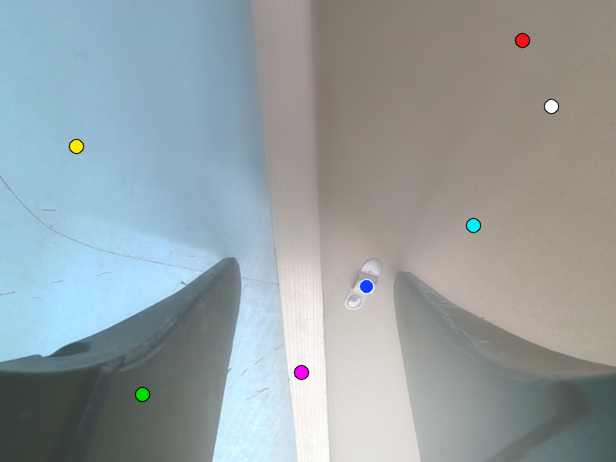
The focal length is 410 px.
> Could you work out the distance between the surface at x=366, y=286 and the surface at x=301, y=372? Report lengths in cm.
4.8
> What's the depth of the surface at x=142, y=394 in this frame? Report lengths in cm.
7.1
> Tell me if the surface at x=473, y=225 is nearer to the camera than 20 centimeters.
yes
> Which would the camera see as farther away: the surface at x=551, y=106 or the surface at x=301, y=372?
surface at x=301, y=372
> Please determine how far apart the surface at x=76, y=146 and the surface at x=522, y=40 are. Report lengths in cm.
14.5
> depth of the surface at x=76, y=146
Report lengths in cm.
13.1
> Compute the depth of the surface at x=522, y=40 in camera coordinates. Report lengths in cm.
12.9
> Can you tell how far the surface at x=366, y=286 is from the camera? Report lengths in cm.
16.1
